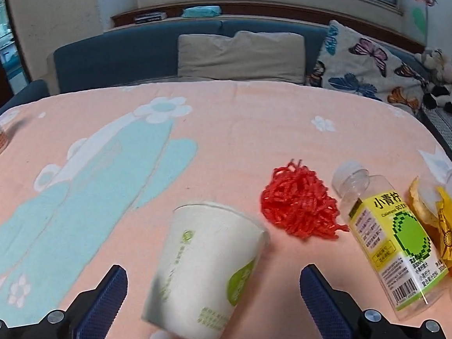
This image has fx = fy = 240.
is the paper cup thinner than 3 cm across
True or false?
false
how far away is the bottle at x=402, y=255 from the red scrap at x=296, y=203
10.0 cm
